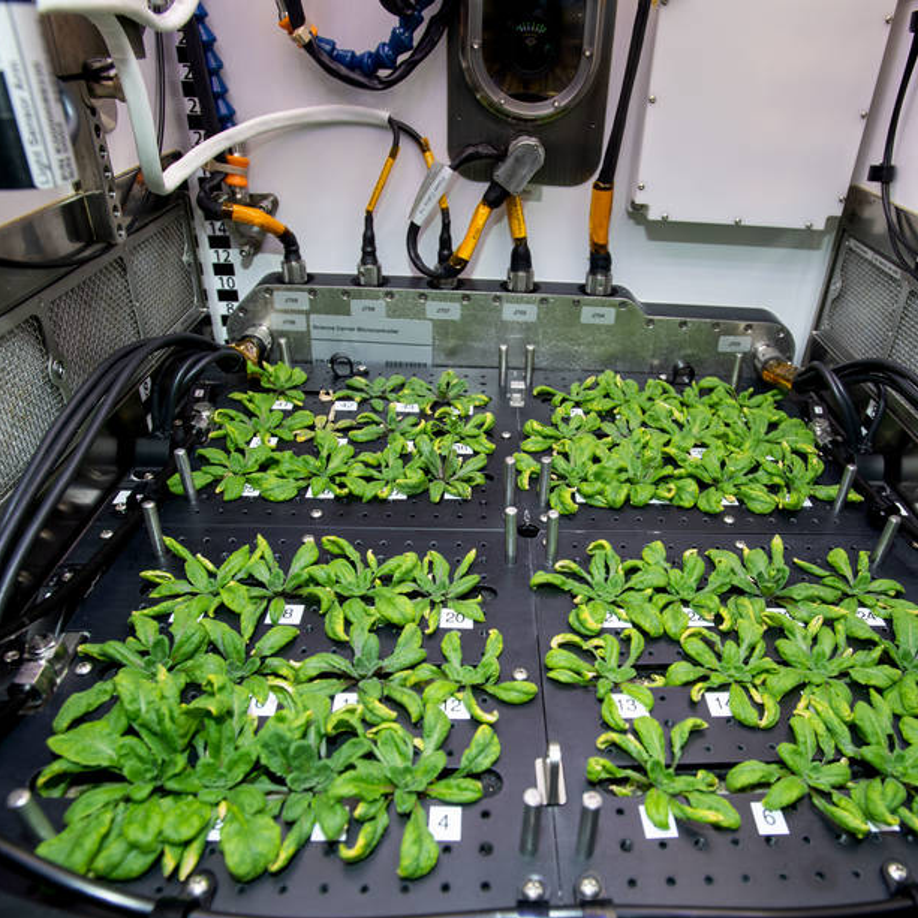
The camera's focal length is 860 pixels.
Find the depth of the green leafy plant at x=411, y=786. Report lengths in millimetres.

Approximately 314 millimetres

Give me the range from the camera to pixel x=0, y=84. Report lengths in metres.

Approximately 0.248 metres

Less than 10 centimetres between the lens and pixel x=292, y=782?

Nope

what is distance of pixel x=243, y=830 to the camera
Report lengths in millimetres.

Approximately 294 millimetres

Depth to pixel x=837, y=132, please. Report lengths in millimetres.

Approximately 537 millimetres

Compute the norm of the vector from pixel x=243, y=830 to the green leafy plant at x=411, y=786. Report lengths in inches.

Approximately 2.3 inches

